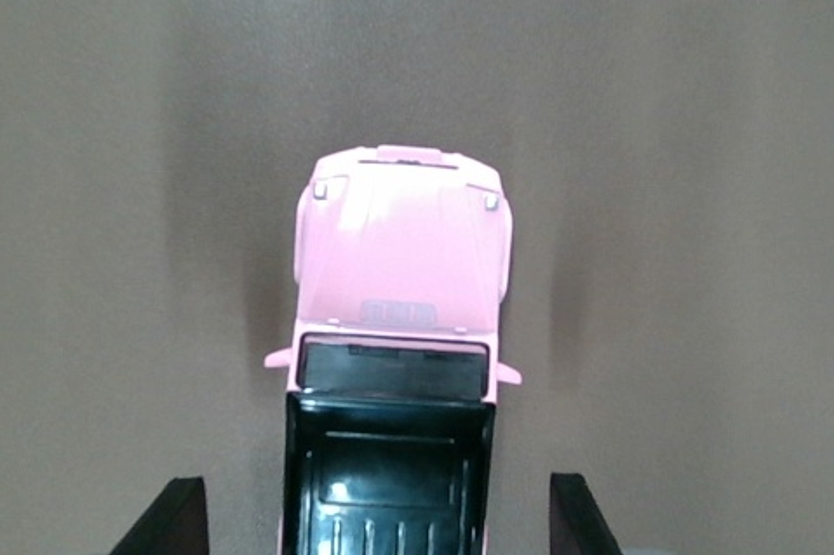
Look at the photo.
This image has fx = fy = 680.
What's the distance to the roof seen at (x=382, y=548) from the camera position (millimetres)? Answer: The camera is 143 millimetres from the roof seen at (x=382, y=548).
